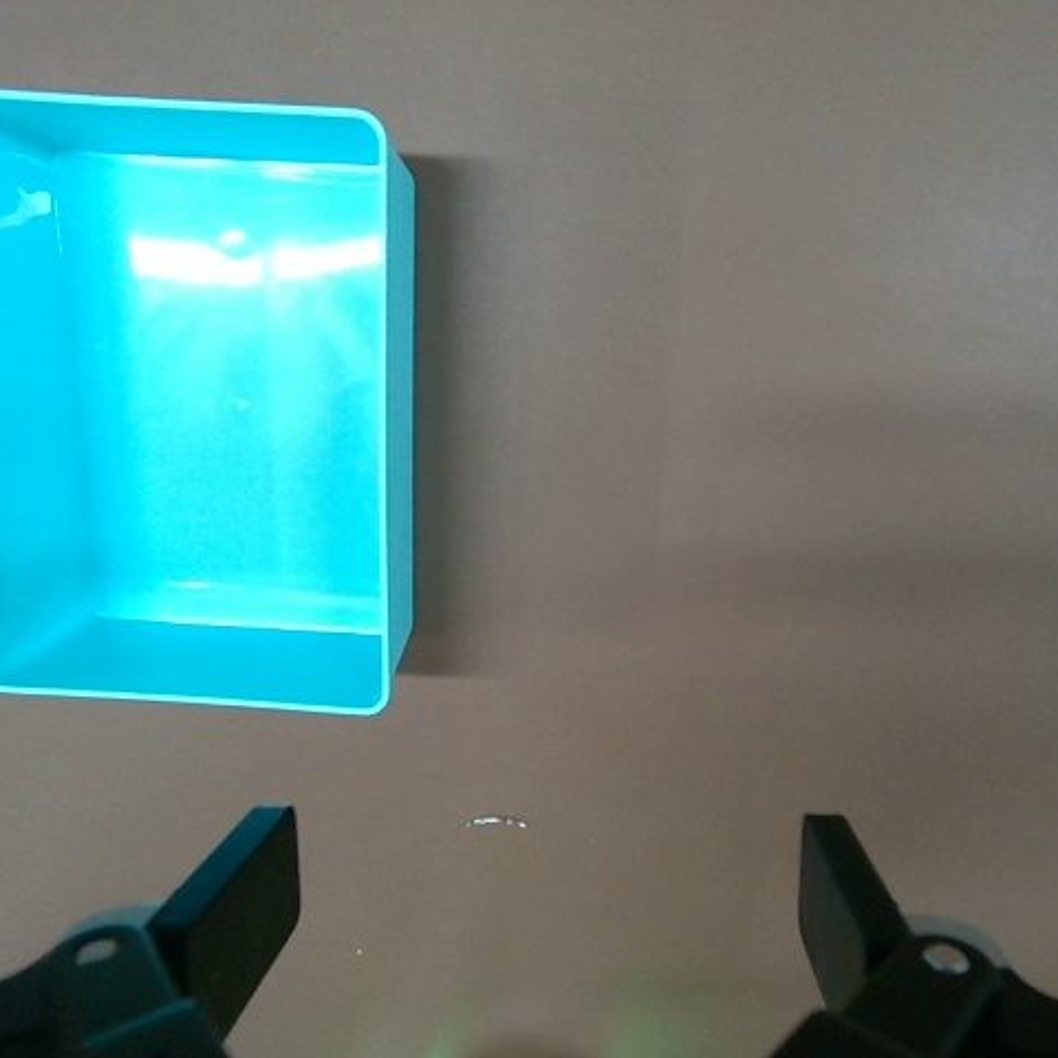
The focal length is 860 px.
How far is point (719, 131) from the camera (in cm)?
50.2
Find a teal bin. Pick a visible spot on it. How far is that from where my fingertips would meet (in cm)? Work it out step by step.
Where the fingertips would meet: at (550, 861), depth ≈ 16.4 cm
Teal bin: at (168, 285), depth ≈ 52.9 cm
Forward = object depth − fingertip depth = 52.9 − 16.4 = 36.5 cm
Right of the fingertips ≈ -26.1 cm
Down from the fingertips ≈ -22.0 cm
Total distance = √(forward² + right² + down²) = √(36.5² + (-26.1)² + (-22.0)²) = 50.0 cm
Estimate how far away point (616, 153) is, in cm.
50.6
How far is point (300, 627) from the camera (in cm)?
58.3
